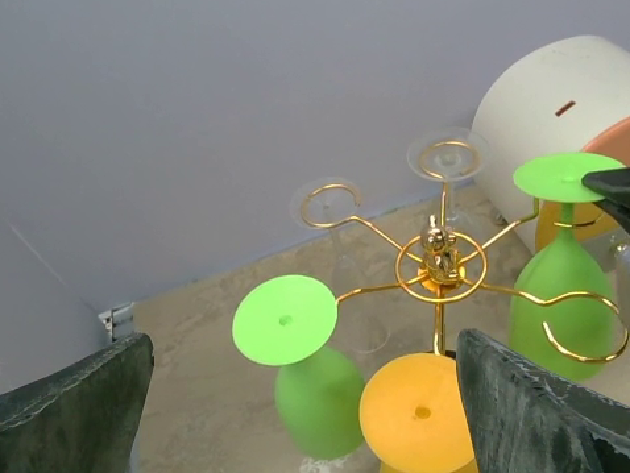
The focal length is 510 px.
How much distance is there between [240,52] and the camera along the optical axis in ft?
2.006

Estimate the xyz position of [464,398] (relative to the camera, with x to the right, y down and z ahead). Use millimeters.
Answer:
(41, 45, 138)

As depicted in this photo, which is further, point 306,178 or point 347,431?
point 306,178

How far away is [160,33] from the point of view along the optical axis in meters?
0.575

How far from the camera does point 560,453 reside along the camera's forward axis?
0.266ft

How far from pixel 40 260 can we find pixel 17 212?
3.11 inches

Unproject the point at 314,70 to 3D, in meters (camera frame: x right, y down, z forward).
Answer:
(0.000, -0.208, 0.650)

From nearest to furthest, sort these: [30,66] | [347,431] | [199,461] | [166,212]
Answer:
[347,431]
[30,66]
[199,461]
[166,212]

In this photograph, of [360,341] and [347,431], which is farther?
[360,341]

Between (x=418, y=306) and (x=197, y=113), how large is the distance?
38.3 centimetres

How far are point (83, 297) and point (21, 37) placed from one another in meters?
0.392

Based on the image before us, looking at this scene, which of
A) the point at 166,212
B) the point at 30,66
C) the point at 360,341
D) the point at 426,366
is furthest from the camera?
the point at 166,212

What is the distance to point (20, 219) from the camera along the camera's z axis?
0.674m

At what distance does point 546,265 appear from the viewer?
0.398m

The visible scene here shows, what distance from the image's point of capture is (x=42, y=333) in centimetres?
64.7

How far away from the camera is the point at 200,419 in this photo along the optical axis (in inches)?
25.77

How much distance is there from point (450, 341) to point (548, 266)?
27.9 centimetres

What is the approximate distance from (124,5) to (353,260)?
0.442 metres

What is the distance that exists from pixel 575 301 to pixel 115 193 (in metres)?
0.567

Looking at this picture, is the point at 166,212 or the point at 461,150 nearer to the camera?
the point at 461,150

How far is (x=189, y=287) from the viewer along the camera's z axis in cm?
81.1

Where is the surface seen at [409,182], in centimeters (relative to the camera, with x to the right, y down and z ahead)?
(15.0, -8.5, 81.4)

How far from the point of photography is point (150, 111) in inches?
24.76
